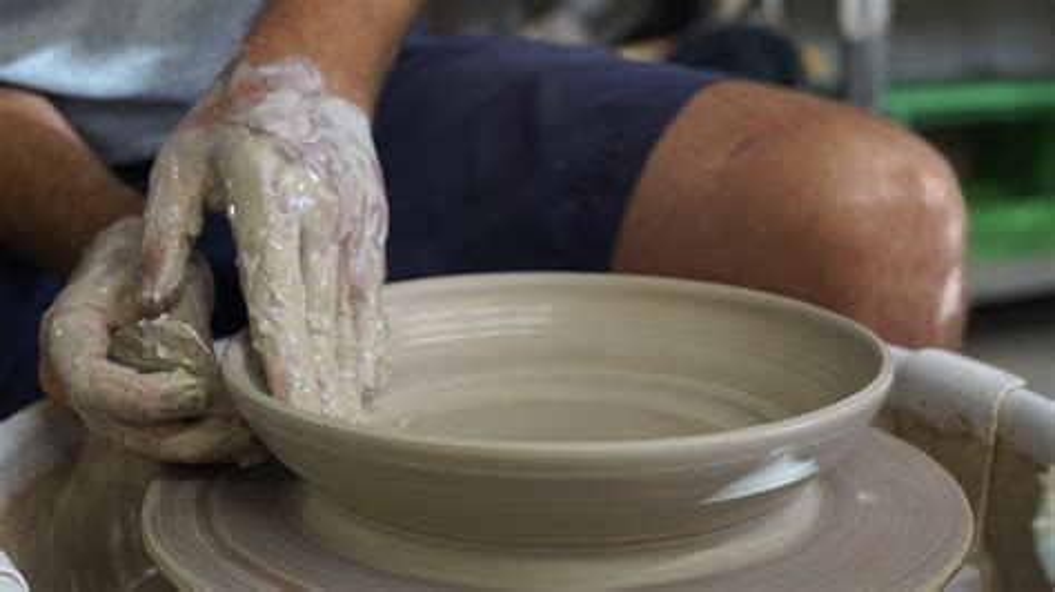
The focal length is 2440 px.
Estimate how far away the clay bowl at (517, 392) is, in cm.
97.6
